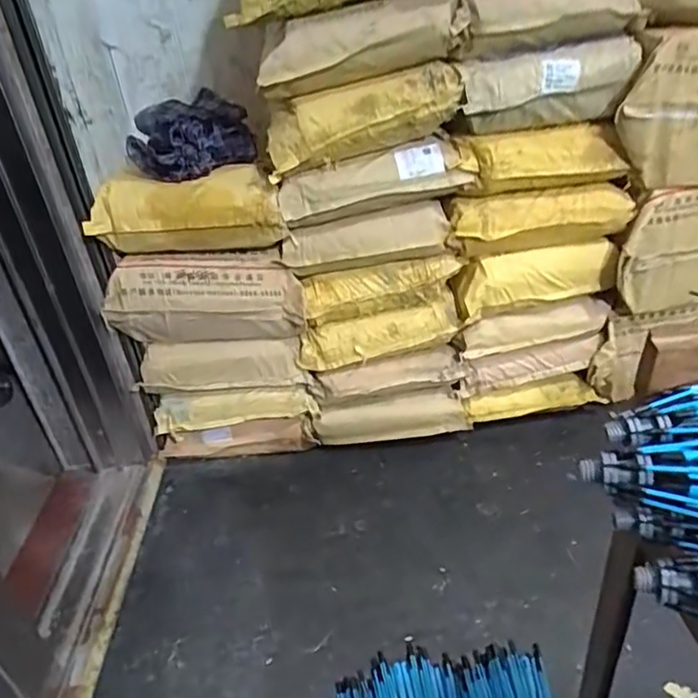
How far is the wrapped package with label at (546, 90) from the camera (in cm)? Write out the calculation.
Endpoints: (465, 95), (640, 65)
Actual size ≈ 36.9 cm
Apparent size = √((640 − 465)² + (95 − 65)²) = 178 px
Focal length ≈ 560 px
Depth = focal length × actual size / apparent size = 560 × 36.9 / 178 = 116.1 cm
